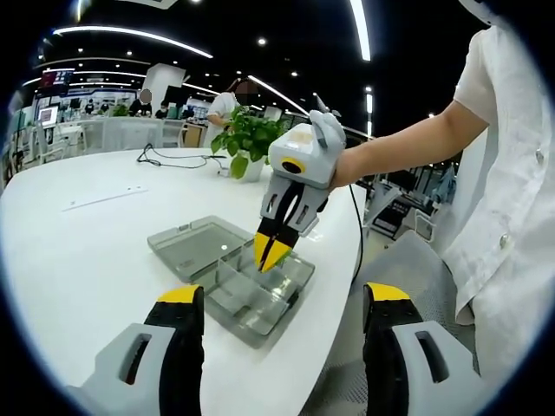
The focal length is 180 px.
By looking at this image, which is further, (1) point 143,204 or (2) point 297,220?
(1) point 143,204

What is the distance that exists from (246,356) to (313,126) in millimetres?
277

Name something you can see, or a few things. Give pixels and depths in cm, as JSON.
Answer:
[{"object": "box", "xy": [196, 247], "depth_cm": 27.4}]

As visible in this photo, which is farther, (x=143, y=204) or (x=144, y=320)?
(x=143, y=204)

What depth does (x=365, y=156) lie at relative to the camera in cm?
25.5

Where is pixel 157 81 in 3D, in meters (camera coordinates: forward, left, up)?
(3.210, 3.379, 3.419)

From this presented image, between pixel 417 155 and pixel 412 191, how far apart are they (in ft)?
11.673

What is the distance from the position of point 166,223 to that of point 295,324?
0.319 meters

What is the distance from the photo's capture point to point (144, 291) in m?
0.180

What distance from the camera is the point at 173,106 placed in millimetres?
2750

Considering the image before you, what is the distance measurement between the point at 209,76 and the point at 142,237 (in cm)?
596.2

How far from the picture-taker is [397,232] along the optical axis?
267.1 centimetres

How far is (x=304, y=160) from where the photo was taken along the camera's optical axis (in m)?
0.183

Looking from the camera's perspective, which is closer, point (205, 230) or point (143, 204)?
point (205, 230)

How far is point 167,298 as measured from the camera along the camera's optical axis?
0.070 meters

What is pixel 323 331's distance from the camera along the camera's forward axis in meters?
0.216

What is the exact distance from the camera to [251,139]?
2.181ft

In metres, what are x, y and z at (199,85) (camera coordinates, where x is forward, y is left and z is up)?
(4.358, 2.579, 3.818)
